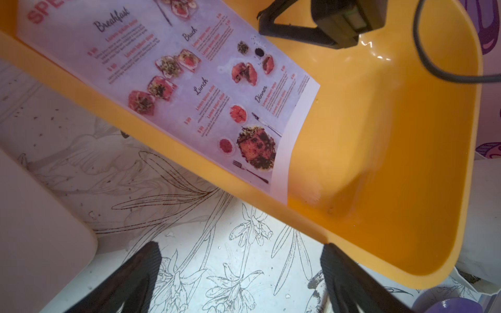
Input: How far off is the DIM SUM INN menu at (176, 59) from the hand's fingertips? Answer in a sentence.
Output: The Euclidean distance from the gripper fingertips to the DIM SUM INN menu at (176, 59) is 143 millimetres.
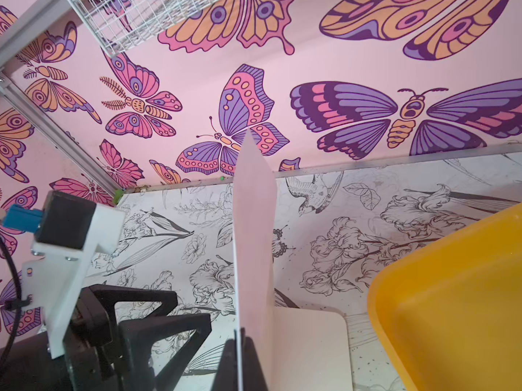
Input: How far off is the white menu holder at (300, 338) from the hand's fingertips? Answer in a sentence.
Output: The Euclidean distance from the gripper fingertips to the white menu holder at (300, 338) is 245 millimetres.
